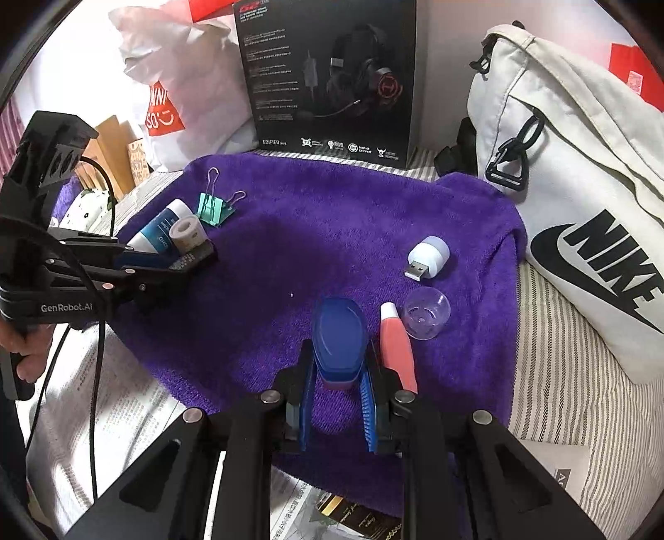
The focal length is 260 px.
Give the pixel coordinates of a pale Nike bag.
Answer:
(581, 187)

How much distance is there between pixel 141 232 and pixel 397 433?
0.237m

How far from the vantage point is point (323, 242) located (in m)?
0.196

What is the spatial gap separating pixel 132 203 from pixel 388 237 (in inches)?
15.34

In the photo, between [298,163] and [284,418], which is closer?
[284,418]

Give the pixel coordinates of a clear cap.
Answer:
[425, 307]

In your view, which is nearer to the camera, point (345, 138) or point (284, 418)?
point (284, 418)

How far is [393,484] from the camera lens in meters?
0.091

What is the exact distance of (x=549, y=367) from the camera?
0.125 m

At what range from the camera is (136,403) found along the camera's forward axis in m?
0.125

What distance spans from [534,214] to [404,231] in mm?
107

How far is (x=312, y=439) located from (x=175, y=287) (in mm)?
138

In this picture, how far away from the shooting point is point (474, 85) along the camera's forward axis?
179 mm

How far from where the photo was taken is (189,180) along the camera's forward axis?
0.788 feet

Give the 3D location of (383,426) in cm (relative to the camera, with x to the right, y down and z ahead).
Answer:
(1.4, 4.3, 6.7)

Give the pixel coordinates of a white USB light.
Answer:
[427,256]

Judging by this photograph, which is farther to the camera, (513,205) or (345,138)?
(345,138)

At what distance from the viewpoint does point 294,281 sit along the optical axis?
17.5cm

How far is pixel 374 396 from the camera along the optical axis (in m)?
0.077

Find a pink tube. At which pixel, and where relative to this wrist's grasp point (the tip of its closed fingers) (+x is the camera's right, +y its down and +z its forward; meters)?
(396, 344), offset (0.030, -0.003, 0.003)

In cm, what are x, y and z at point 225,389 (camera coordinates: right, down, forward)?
(-6.6, 6.3, 13.1)

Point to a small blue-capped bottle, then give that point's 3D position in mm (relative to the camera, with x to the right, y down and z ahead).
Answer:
(338, 327), at (1, 18, 100)
